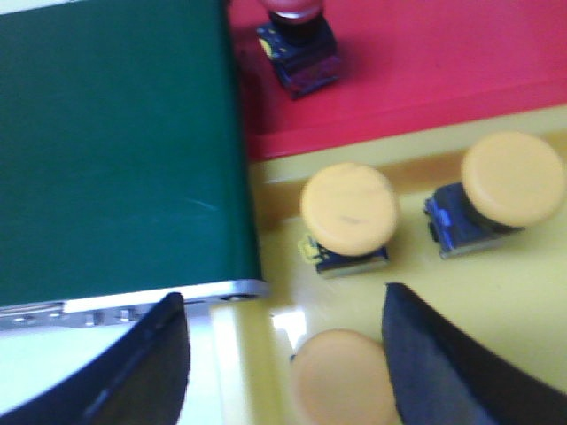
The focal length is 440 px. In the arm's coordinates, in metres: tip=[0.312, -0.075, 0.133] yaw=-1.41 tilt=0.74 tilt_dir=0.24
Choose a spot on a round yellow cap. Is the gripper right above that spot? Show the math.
Round yellow cap: pixel (349, 201)
Where the gripper would land: (301, 336)
Gap right in the picture ≈ 0.021 m
Gap up in the picture ≈ 0.050 m
Picture right, in the arm's axes = (cos(yaw), sin(yaw)) = (cos(-1.41), sin(-1.41)) = (0.160, -0.987)
Picture up, in the arm's axes = (-sin(yaw), cos(yaw)) = (0.987, 0.160)
Move = gap right × picture right + gap up × picture up = 0.021 × (0.160, -0.987) + 0.050 × (0.987, 0.160) = (0.053, -0.013) m
New position = tip + move = (0.312, -0.075) + (0.053, -0.013) = (0.365, -0.088) m
Distance to move = √(0.053² + (-0.013)²) = 0.055 m
Lined up (within 0.02 m)? 0.055 ≥ 0.02, so no
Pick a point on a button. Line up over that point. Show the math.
Button: pixel (341, 385)
Where the gripper would land: (301, 336)
Gap right in the picture ≈ 0.014 m
Gap up in the picture ≈ -0.016 m
Picture right, in the arm's axes = (cos(yaw), sin(yaw)) = (cos(-1.41), sin(-1.41)) = (0.160, -0.987)
Picture up, in the arm's axes = (-sin(yaw), cos(yaw)) = (0.987, 0.160)
Move = gap right × picture right + gap up × picture up = 0.014 × (0.160, -0.987) + (-0.016) × (0.987, 0.160) = (-0.014, -0.016) m
New position = tip + move = (0.312, -0.075) + (-0.014, -0.016) = (0.298, -0.091) m
Distance to move = √((-0.014)² + (-0.016)²) = 0.021 m
Lined up before the move (within 0.02 m)? 0.021 ≥ 0.02, so no
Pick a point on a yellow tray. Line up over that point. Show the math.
Yellow tray: pixel (502, 294)
Where the gripper would land: (301, 336)
Gap right in the picture ≈ 0.101 m
Gap up in the picture ≈ 0.025 m
Picture right, in the arm's axes = (cos(yaw), sin(yaw)) = (cos(-1.41), sin(-1.41)) = (0.160, -0.987)
Picture up, in the arm's axes = (-sin(yaw), cos(yaw)) = (0.987, 0.160)
Move = gap right × picture right + gap up × picture up = 0.101 × (0.160, -0.987) + 0.025 × (0.987, 0.160) = (0.041, -0.096) m
New position = tip + move = (0.312, -0.075) + (0.041, -0.096) = (0.353, -0.171) m
Distance to move = √(0.041² + (-0.096)²) = 0.104 m
Lined up before the move (within 0.02 m)? 0.104 ≥ 0.02, so no
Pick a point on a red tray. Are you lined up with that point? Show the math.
Red tray: pixel (430, 64)
Where the gripper would land: (301, 336)
Gap right in the picture ≈ 0.083 m
Gap up in the picture ≈ 0.169 m
Picture right, in the arm's axes = (cos(yaw), sin(yaw)) = (cos(-1.41), sin(-1.41)) = (0.160, -0.987)
Picture up, in the arm's axes = (-sin(yaw), cos(yaw)) = (0.987, 0.160)
Move = gap right × picture right + gap up × picture up = 0.083 × (0.160, -0.987) + 0.169 × (0.987, 0.160) = (0.180, -0.055) m
New position = tip + move = (0.312, -0.075) + (0.180, -0.055) = (0.492, -0.130) m
Distance to move = √(0.180² + (-0.055)²) = 0.188 m
Lined up (within 0.02 m)? 0.188 ≥ 0.02, so no
